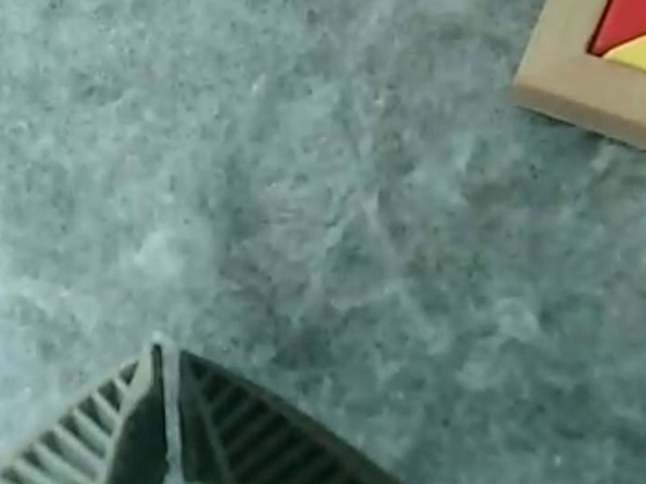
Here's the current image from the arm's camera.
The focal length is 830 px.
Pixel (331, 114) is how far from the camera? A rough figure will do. 6 in
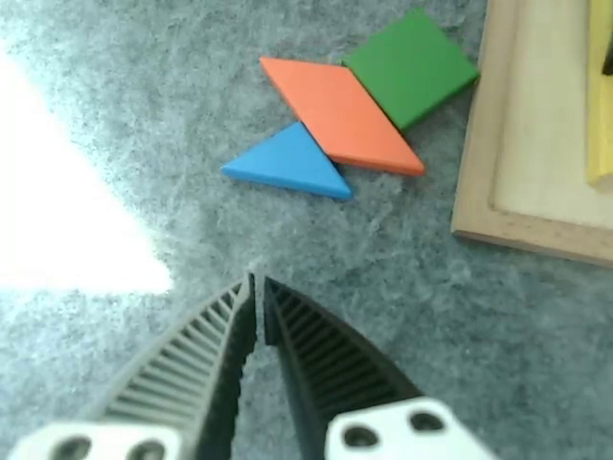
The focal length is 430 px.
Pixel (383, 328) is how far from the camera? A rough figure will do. 5 in
